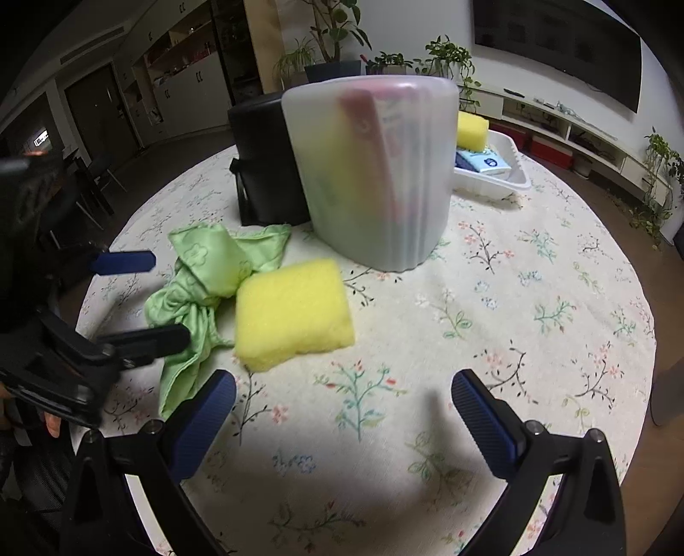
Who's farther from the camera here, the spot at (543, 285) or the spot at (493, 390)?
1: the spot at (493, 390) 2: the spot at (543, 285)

2

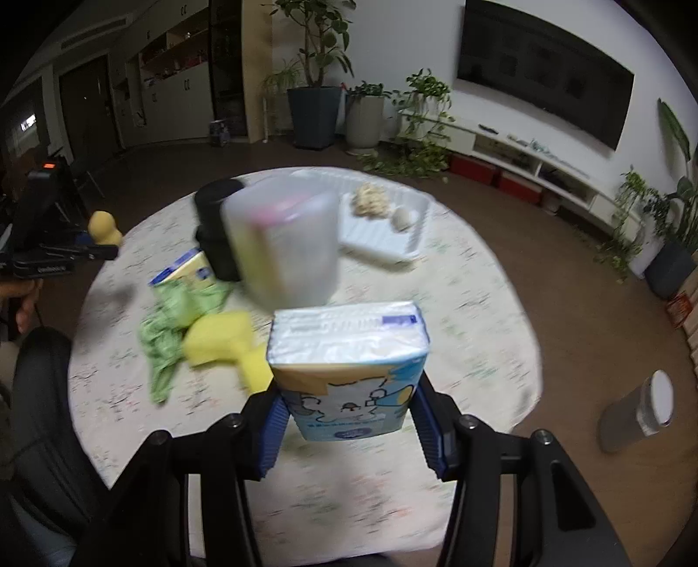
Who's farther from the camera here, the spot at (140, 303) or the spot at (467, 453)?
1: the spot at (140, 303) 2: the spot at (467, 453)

1

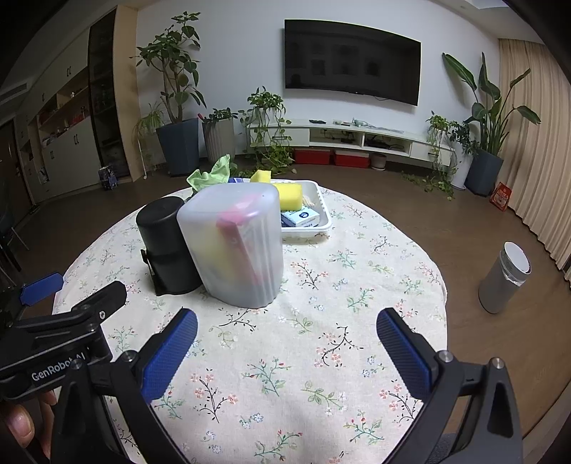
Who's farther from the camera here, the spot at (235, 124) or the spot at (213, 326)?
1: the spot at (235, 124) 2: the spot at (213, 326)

1

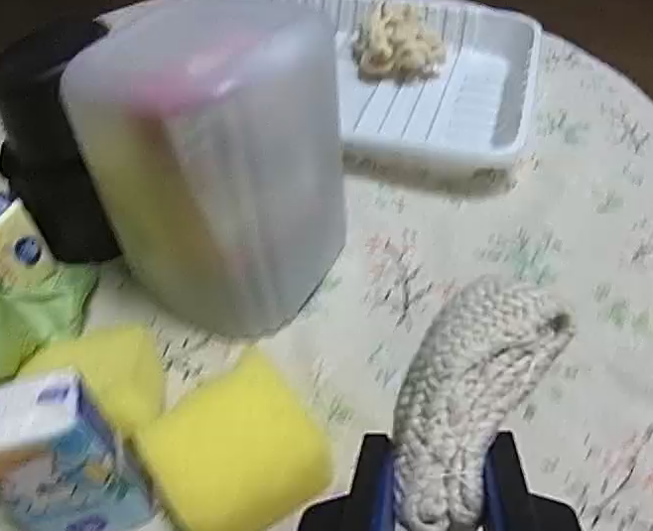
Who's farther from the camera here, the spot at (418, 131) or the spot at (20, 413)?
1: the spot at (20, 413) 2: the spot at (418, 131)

2

